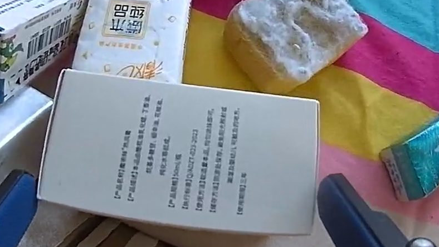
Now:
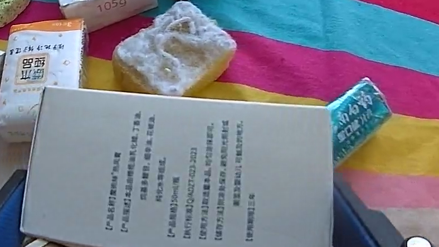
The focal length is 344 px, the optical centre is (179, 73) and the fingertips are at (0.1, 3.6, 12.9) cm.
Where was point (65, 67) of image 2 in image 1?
[170, 24]
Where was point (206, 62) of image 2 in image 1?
[336, 44]
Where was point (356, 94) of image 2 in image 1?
out of view
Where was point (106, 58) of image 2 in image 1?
[218, 17]
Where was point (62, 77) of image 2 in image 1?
[164, 37]
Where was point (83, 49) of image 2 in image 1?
[190, 4]
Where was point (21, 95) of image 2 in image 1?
[109, 50]
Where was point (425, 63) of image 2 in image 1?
out of view
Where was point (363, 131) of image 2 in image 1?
out of view
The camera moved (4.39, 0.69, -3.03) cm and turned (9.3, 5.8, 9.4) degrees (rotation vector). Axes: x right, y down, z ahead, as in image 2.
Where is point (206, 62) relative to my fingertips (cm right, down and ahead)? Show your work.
In image 1: (336, 44)
Lens distortion: too large to triangulate
Estimated depth ≈ 19.3 cm
Right of the camera = (x − centre x) × depth / focal length = (206 − 179) × 19.3 / 344 = 1.5 cm
Down from the camera = (y − centre y) × depth / focal length = (62 − 73) × 19.3 / 344 = -0.6 cm
Offset = (right, down, depth) − fingertips = (1.5, -0.6, 19.3) − (0.1, 3.6, 12.9) = (1.4, -4.2, 6.4) cm
Between the fingers? no
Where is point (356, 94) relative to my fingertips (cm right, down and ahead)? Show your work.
In image 1: out of view, so can't triangulate
Estimated depth ≈ 18.1 cm
Right of the camera ≈ 10.3 cm
Down from the camera ≈ 1.2 cm
Offset = (right, down, depth) − fingertips = (10.3, 1.2, 18.1) − (0.1, 3.6, 12.9) = (10.2, -2.4, 5.2) cm
Between the fingers? no
